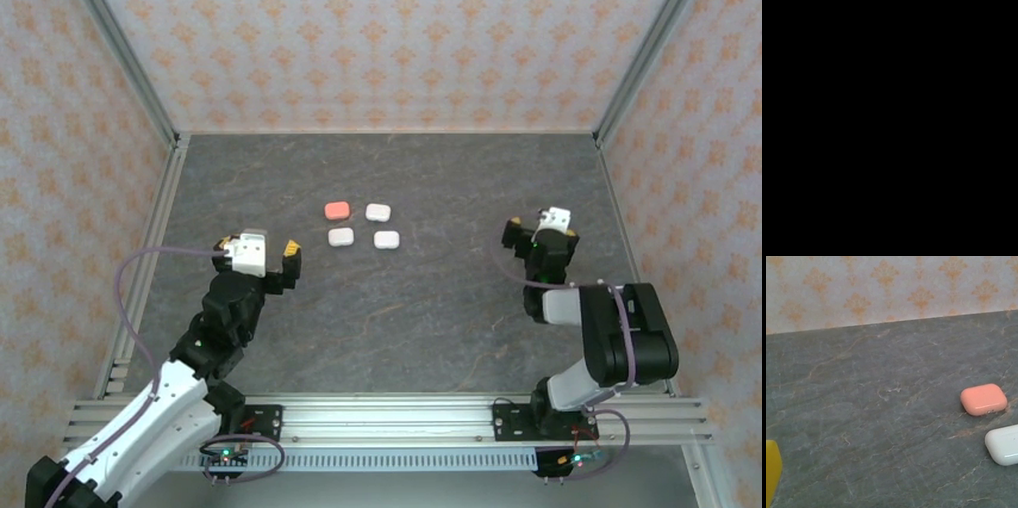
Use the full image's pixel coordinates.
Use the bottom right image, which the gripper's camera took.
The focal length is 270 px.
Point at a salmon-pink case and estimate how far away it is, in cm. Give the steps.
Pixel: (984, 398)
Edges: (962, 404), (1004, 394)
Size in pixels = sqrt((1004 - 962)^2 + (404 - 394)^2) = 43 px
Real size: about 6.0 cm
Distance from the camera = focal length * real size / size in pixels = 270 * 6.0 / 43 = 37.7 cm
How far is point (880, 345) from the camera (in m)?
0.523
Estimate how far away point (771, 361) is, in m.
0.508
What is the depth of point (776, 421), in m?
0.388
